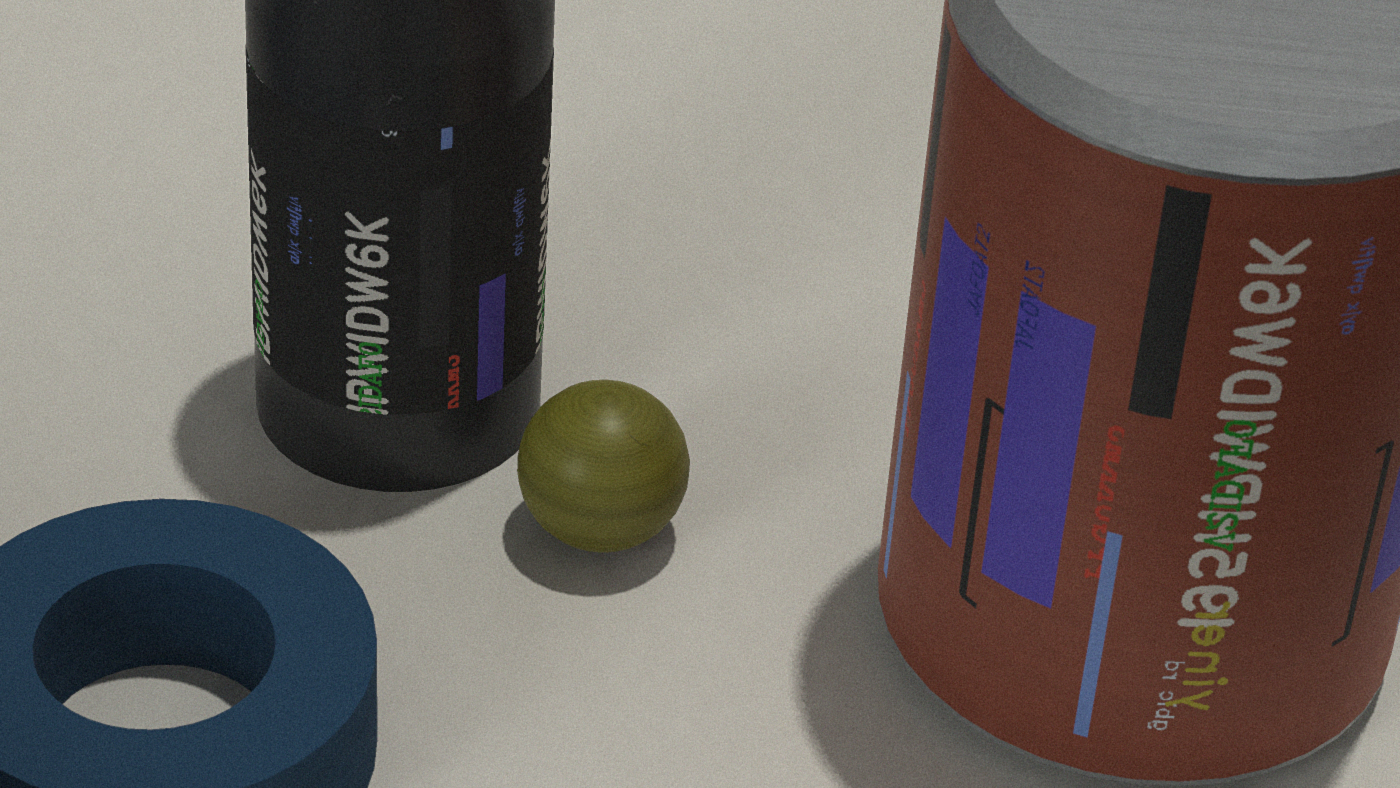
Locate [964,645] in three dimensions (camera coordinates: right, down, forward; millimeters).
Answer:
(36, 34, 493)

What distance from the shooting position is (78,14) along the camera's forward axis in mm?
630

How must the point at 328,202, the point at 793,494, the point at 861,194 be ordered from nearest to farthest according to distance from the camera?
the point at 328,202 < the point at 793,494 < the point at 861,194

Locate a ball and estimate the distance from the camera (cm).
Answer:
[603, 465], 51.3 cm

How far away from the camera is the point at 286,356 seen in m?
0.529

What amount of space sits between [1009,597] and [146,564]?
117 millimetres

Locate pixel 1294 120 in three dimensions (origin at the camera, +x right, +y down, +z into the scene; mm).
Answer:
(71, -33, 431)

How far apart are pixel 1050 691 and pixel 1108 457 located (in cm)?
4.2

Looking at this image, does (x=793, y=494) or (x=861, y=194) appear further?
(x=861, y=194)

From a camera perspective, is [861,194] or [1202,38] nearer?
[1202,38]

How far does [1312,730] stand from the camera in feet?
1.625

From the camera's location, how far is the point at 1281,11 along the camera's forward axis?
0.449m

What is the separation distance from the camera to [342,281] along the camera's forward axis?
0.514 meters

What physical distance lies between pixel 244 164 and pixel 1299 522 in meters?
0.209

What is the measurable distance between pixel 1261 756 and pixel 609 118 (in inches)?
7.09

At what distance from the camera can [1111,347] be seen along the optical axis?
44.9 cm

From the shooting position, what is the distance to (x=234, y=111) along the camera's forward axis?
0.610 metres

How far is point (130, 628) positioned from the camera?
500 millimetres
